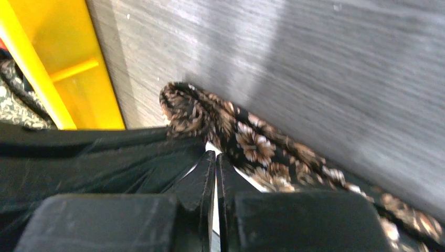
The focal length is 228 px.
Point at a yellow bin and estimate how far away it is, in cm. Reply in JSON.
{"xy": [100, 83], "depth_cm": 21.7}
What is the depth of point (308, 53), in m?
0.09
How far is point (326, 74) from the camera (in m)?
0.09
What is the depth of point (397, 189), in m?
0.09
